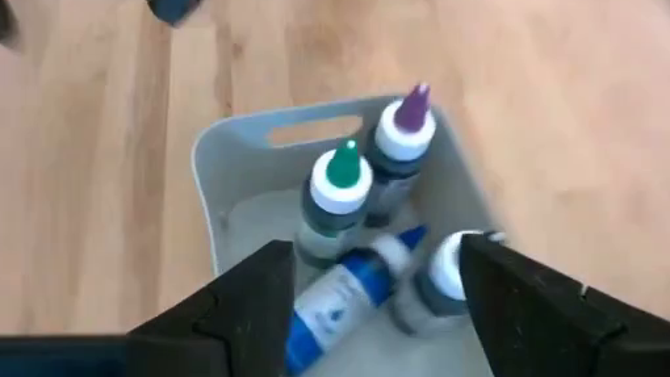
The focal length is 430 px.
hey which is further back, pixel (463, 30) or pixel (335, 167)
Pixel (463, 30)
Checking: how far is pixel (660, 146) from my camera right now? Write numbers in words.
Three hundred fifty-one millimetres
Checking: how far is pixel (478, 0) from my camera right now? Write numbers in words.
Four hundred fourteen millimetres
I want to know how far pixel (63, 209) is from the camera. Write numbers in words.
Two hundred sixty-nine millimetres
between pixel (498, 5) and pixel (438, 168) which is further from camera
Pixel (498, 5)
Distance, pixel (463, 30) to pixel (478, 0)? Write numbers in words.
Fifty-two millimetres
